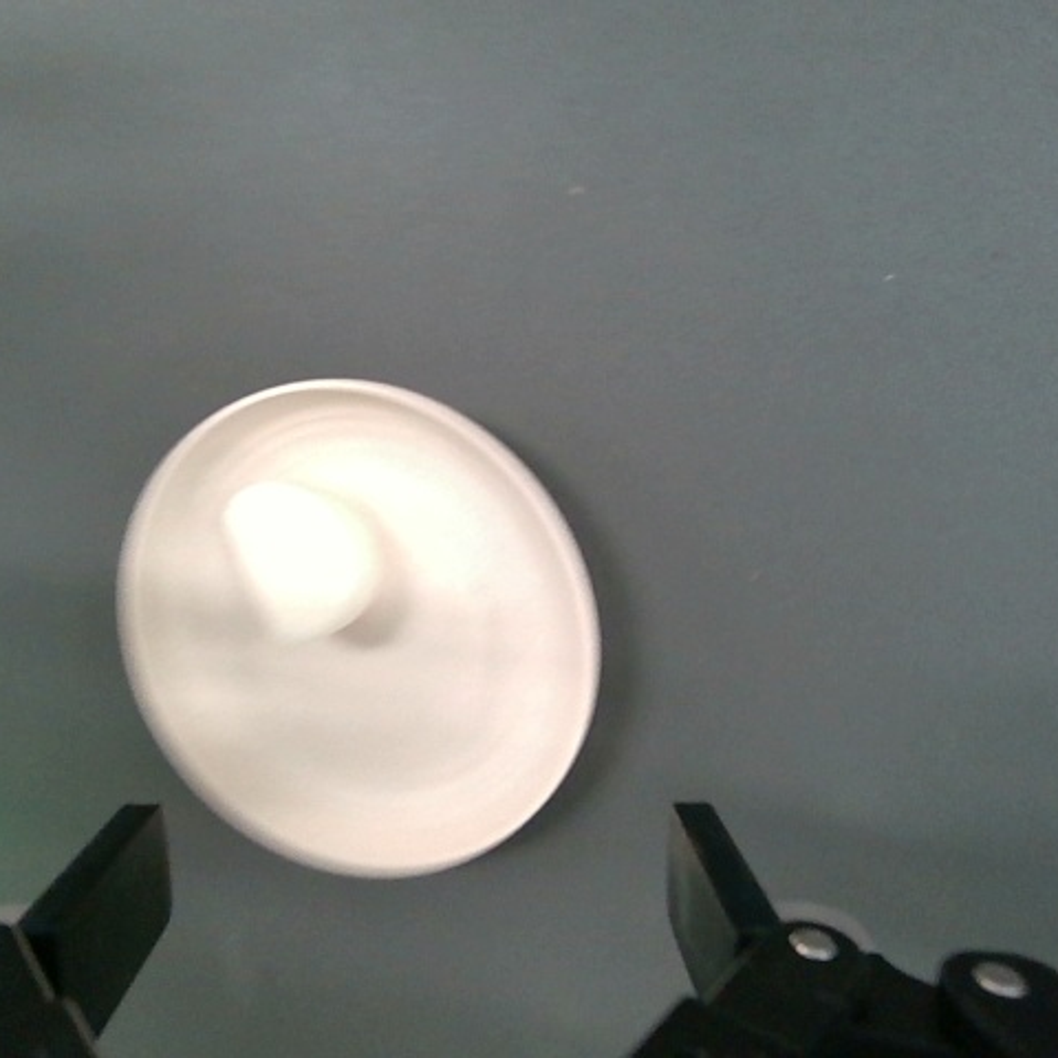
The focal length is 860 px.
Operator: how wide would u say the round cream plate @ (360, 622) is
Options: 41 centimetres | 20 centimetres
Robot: 20 centimetres
